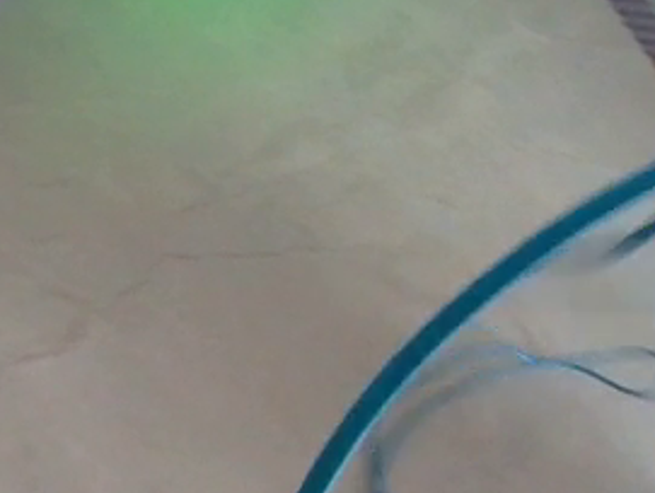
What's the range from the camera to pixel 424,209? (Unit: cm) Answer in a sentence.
The depth of pixel 424,209 is 39.3 cm.

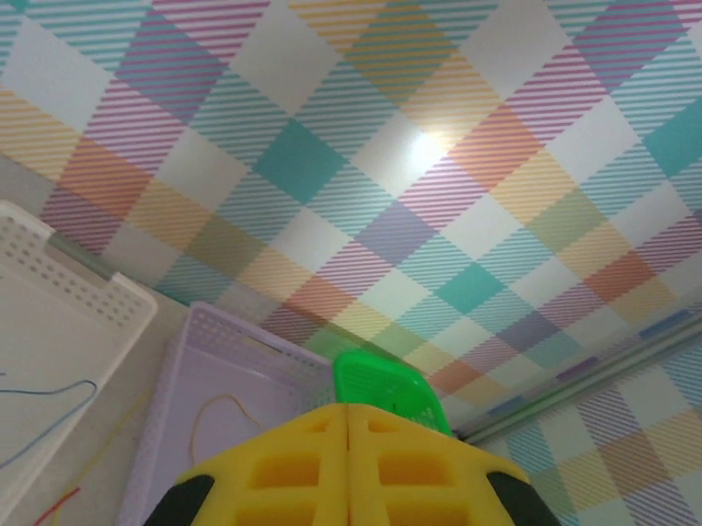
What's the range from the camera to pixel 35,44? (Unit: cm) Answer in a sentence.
The depth of pixel 35,44 is 43.7 cm.

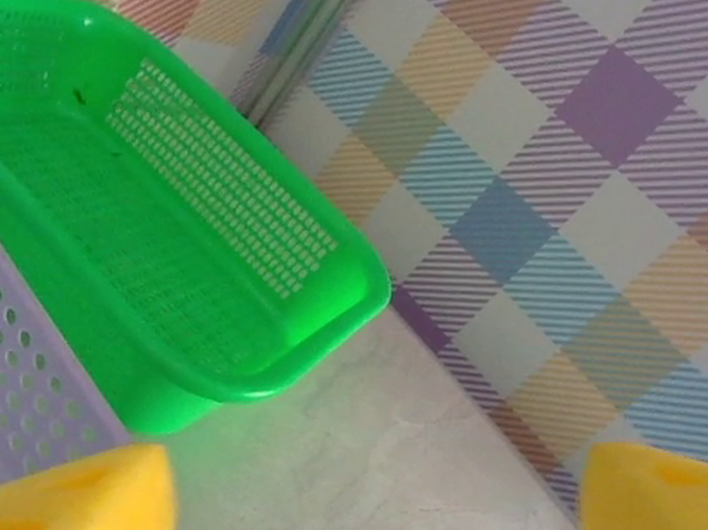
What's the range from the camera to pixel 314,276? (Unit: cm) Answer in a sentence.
The depth of pixel 314,276 is 56.6 cm.

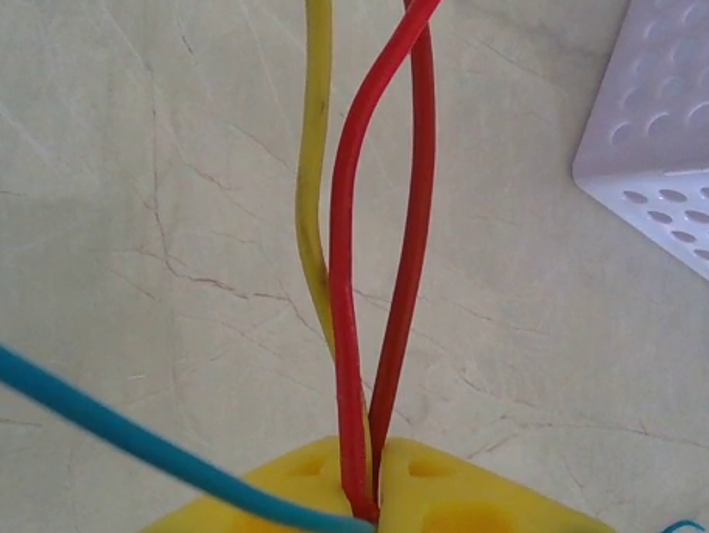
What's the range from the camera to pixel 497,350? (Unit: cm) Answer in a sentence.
The depth of pixel 497,350 is 21.4 cm.

